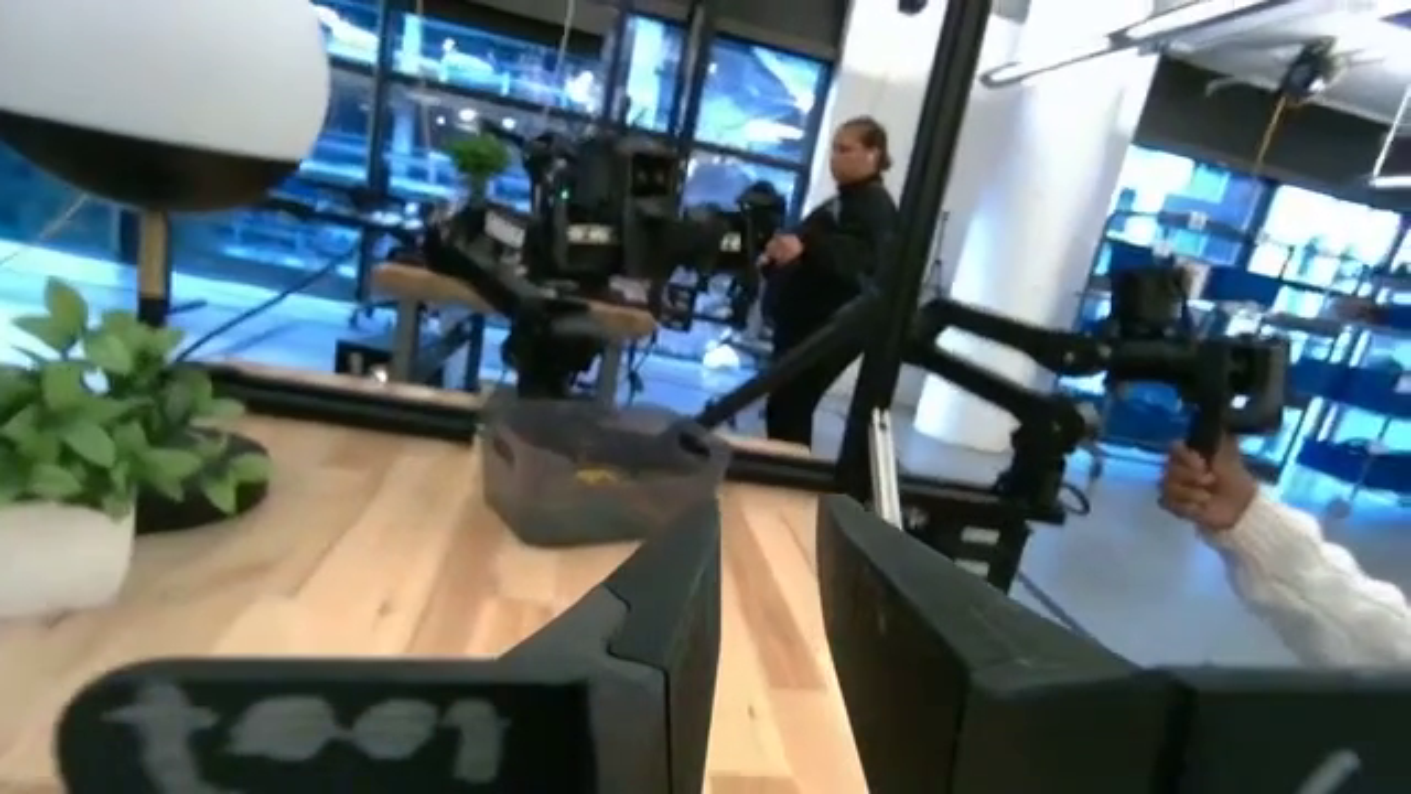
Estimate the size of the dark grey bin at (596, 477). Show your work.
Physical size: about 20.1 cm
Edge pixels: (483, 469), (719, 483)
Apparent size = sqrt((719 - 483)^2 + (483 - 469)^2) = 236 px
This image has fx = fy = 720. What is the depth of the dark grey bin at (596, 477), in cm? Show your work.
Distance = focal length * physical size / apparent size = 720 * 20.1 / 236 = 61.3 cm
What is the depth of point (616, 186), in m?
0.59
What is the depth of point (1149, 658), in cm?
239.9
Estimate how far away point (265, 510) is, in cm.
53.1
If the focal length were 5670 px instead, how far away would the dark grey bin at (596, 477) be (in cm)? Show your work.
Distance = focal length * physical size / apparent size = 5670 * 20.1 / 236 = 482.9 cm
